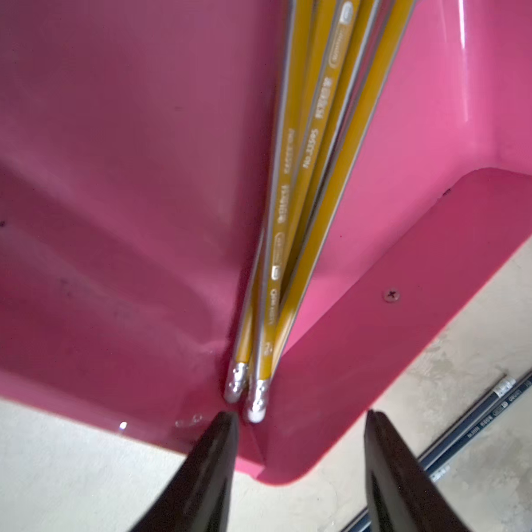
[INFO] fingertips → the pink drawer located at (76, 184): 4.0 inches
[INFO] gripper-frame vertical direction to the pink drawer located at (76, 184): up
